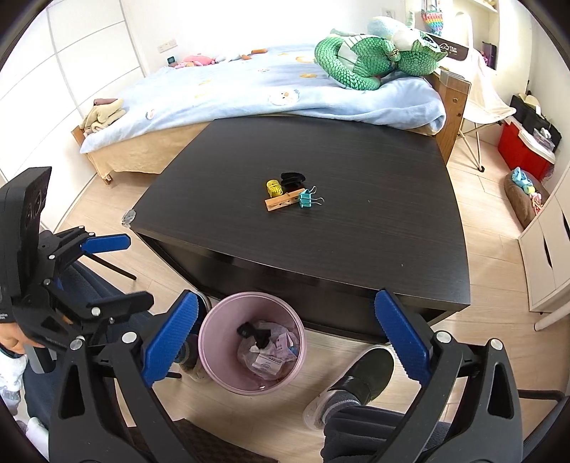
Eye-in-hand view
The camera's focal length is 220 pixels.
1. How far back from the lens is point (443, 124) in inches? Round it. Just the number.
14
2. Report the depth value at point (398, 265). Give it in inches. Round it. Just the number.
9
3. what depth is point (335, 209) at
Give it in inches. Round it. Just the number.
12
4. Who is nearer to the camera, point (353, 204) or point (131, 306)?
point (131, 306)
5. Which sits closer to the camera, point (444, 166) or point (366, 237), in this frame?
point (366, 237)
